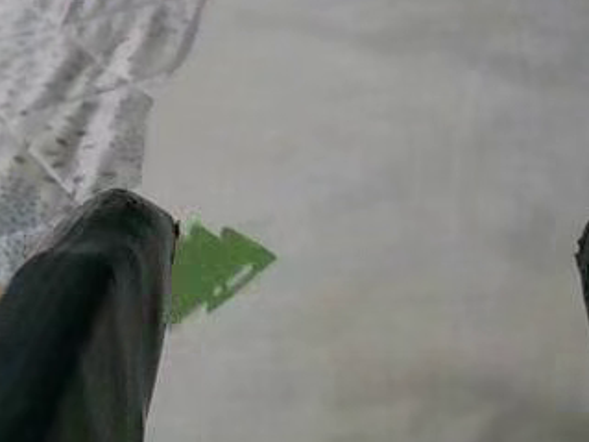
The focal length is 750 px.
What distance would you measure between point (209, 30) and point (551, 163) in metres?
0.19

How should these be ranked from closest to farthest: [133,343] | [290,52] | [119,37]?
[133,343] < [290,52] < [119,37]

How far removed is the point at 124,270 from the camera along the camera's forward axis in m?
0.08

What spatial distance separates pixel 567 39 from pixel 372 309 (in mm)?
125

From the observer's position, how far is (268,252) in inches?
8.60

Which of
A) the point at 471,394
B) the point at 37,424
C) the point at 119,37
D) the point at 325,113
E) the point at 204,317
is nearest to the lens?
the point at 37,424

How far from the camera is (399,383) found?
17.8cm

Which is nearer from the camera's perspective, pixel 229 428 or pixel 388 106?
pixel 229 428

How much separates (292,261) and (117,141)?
0.972 ft

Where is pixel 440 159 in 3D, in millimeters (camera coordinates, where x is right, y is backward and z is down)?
(42, -217, -18)

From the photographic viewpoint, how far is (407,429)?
17.3 cm

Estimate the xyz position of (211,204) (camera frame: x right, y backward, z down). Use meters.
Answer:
(-0.027, -0.246, -0.005)

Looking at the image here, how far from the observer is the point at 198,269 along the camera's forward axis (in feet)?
0.74

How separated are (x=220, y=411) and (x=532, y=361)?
0.256 feet

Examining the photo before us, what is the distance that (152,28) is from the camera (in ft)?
1.98

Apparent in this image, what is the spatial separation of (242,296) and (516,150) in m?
0.09

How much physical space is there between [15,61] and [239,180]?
36.0cm

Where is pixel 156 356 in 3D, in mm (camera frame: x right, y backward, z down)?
(-18, -98, 17)

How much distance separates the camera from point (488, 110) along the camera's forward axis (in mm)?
228

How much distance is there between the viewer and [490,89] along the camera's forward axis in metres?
0.23

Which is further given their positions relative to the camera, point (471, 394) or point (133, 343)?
point (471, 394)

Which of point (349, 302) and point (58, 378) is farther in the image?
point (349, 302)

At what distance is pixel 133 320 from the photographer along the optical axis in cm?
8.2
